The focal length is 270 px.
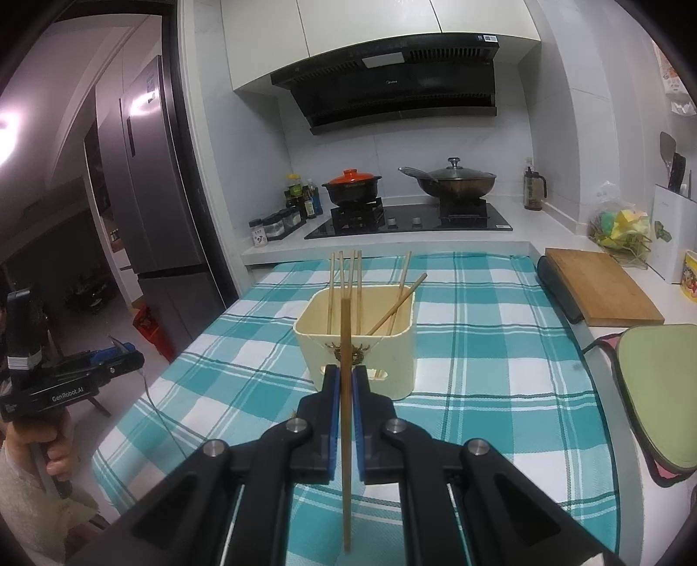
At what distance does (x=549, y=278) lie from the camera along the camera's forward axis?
478 mm

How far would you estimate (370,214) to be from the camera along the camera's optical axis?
1.021 meters

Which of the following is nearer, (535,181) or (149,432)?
(149,432)

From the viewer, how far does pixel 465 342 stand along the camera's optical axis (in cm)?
43.9

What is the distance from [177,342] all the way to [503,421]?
1845 millimetres

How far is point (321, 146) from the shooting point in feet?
3.991

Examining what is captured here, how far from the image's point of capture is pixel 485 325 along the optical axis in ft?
1.519

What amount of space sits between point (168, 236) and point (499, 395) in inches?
52.49

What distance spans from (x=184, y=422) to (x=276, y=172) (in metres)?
1.173

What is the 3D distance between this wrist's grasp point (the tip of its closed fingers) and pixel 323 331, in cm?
31.1

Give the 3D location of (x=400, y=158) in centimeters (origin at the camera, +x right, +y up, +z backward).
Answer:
(27.3, 69.0, -113.9)

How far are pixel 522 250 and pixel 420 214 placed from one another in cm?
46.1

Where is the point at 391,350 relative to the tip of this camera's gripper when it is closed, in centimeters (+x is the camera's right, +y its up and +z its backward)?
(5.8, -2.4, -19.2)

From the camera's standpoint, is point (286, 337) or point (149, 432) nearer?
point (149, 432)

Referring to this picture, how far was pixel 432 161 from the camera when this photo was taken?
110.0 cm

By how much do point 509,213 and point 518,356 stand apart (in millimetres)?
775

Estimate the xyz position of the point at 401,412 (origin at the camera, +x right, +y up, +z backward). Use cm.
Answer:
(8.1, -15.6, -35.0)

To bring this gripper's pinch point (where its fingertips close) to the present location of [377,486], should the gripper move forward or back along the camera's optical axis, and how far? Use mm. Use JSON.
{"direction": "forward", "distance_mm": 130}

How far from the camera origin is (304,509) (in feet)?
0.798

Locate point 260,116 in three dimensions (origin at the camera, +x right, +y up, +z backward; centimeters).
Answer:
(-40.2, 89.1, -101.8)

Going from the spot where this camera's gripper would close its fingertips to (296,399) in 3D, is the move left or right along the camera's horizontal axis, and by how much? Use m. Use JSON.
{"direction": "left", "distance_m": 0.078}

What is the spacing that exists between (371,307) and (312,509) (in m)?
0.312

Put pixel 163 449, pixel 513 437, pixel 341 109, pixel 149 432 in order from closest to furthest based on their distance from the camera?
pixel 513 437, pixel 163 449, pixel 149 432, pixel 341 109

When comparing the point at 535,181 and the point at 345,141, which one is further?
the point at 345,141

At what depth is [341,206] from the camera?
1.058 metres

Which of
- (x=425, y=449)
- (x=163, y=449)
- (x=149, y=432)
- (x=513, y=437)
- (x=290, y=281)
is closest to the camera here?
(x=425, y=449)

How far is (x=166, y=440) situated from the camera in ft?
1.130
